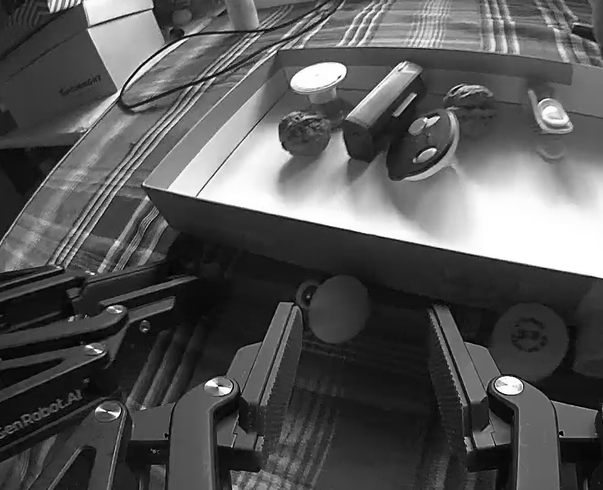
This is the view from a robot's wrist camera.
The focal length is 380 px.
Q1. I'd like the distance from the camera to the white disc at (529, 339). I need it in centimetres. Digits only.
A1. 10.5

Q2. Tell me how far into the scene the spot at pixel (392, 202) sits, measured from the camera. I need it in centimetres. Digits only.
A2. 17.8

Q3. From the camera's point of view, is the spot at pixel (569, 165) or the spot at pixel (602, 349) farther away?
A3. spot at pixel (569, 165)

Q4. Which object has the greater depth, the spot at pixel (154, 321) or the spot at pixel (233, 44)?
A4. spot at pixel (233, 44)

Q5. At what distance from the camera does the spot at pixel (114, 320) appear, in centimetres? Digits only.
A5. 12.3

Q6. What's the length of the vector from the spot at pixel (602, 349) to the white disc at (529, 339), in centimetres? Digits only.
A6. 2.7

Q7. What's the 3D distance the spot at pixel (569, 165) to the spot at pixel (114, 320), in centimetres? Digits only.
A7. 21.7

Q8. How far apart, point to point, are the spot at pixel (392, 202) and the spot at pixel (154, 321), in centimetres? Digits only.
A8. 12.0

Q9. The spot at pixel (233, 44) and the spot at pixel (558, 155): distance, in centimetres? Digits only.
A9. 36.1

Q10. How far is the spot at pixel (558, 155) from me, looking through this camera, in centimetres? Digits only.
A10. 16.1

